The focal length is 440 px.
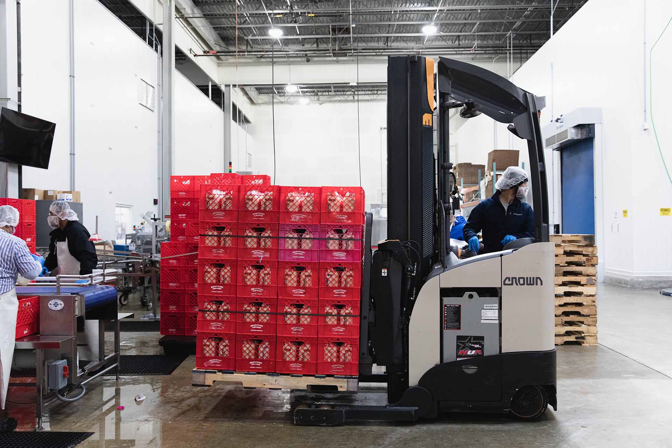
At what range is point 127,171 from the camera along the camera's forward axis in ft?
44.3

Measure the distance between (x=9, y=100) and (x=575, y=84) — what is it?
14501 millimetres

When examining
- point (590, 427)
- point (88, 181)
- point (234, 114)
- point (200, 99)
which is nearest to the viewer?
point (590, 427)

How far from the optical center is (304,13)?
16875 mm

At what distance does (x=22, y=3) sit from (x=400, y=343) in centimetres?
1011

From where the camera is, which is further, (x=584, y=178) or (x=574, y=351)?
(x=584, y=178)

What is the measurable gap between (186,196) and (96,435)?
3.47 metres

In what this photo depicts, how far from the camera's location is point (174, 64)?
54.3ft

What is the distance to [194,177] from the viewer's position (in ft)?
21.2

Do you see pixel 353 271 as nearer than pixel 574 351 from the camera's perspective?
Yes

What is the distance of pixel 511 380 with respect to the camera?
3760 millimetres

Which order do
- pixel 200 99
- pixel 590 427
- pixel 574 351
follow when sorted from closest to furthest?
pixel 590 427, pixel 574 351, pixel 200 99

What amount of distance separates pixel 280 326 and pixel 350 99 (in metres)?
21.6

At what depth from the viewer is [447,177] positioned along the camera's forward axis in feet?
12.5

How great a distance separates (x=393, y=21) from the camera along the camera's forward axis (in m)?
17.1

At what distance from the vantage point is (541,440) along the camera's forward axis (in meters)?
3.54

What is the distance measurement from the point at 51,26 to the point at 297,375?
10.2 meters

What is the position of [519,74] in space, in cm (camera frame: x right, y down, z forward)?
(752, -614, 1817)

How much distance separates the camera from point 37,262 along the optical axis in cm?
391

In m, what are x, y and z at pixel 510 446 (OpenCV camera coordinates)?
(1.36, 1.73, 3.44)

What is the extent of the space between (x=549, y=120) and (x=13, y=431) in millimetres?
16119

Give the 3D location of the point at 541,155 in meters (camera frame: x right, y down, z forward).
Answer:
(1.80, -0.60, 3.88)

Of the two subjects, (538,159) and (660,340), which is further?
(660,340)
